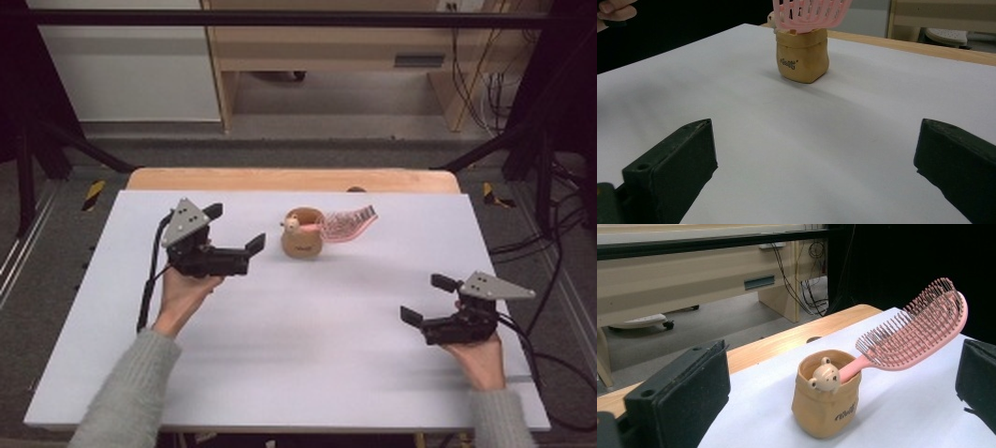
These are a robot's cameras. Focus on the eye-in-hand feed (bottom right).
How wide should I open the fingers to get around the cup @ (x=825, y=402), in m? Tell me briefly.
About 0.08 meters across.
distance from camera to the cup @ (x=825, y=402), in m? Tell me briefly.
The camera is 0.25 meters from the cup @ (x=825, y=402).
